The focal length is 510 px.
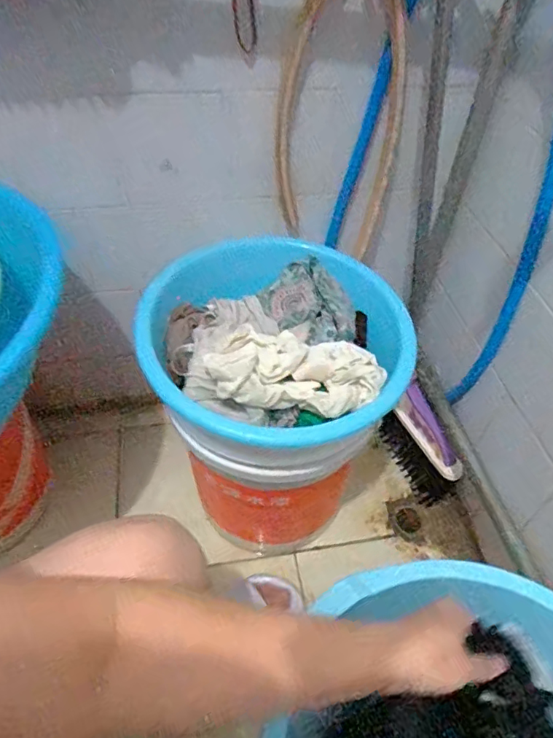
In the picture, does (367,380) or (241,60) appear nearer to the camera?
(367,380)

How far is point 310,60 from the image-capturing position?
645mm

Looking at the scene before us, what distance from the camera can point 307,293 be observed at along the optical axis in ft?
2.153

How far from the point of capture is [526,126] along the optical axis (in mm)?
688

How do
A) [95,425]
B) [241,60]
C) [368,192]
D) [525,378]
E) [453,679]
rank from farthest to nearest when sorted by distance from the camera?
[95,425], [368,192], [525,378], [241,60], [453,679]

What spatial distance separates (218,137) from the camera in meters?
0.716

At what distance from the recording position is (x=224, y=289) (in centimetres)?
68.9

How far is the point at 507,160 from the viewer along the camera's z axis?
72.4 centimetres

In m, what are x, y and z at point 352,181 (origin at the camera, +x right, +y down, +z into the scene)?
(0.114, -0.284, 0.779)

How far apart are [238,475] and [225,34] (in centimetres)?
53.1

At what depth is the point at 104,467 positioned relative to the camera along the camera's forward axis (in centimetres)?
105.3

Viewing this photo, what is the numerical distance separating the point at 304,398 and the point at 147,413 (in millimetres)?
549

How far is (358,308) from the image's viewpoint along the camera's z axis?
0.729 m

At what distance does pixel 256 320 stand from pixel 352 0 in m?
0.381

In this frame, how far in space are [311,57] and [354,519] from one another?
0.725 metres

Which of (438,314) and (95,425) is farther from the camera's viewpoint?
(95,425)

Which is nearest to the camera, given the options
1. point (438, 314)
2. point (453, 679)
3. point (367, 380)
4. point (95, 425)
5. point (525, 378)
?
point (453, 679)

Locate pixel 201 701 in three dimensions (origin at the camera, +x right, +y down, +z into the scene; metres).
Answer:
(-0.048, 0.212, 0.325)

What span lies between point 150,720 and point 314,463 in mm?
352

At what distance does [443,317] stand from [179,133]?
50.5cm

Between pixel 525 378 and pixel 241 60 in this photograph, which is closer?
pixel 241 60

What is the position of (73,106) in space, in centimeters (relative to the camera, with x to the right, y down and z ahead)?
(-24.6, -31.7, 62.4)

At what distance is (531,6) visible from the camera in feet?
1.922
